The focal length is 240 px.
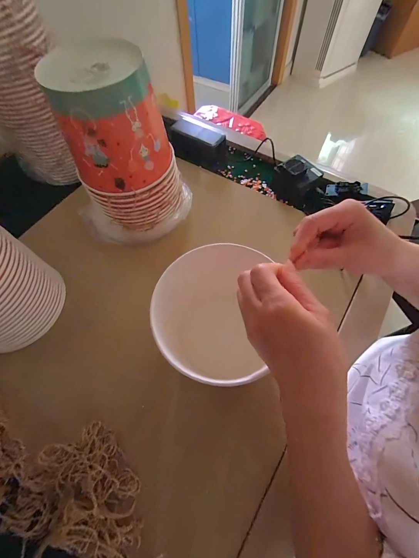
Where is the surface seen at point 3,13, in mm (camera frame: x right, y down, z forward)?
(-285, -367, 338)

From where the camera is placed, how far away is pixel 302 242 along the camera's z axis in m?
0.227

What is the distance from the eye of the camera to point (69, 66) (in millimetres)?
306

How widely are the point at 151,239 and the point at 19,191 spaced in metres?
0.327

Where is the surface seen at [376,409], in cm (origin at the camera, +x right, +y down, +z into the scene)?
(18.0, 14.1, 26.3)

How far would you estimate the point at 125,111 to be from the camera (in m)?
0.300

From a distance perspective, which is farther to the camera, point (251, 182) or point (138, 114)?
point (251, 182)

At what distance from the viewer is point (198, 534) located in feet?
1.032

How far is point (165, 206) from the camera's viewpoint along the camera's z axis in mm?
439

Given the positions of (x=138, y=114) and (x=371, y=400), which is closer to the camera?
(x=371, y=400)

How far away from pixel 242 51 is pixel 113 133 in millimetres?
2023

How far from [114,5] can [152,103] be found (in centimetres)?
124.8

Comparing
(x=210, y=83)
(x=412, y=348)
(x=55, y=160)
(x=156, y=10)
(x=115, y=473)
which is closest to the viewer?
(x=412, y=348)

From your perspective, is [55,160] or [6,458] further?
[55,160]

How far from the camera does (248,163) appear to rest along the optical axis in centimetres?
58.5

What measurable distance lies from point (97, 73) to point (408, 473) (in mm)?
517

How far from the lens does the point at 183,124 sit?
583 mm

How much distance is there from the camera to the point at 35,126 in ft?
1.492

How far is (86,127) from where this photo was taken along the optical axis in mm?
302

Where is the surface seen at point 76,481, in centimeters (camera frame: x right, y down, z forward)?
(-15.8, 24.1, 29.2)

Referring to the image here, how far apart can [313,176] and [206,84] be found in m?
2.128

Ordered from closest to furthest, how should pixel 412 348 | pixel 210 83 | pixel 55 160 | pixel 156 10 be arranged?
pixel 412 348 → pixel 55 160 → pixel 156 10 → pixel 210 83

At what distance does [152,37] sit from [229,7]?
0.973 m
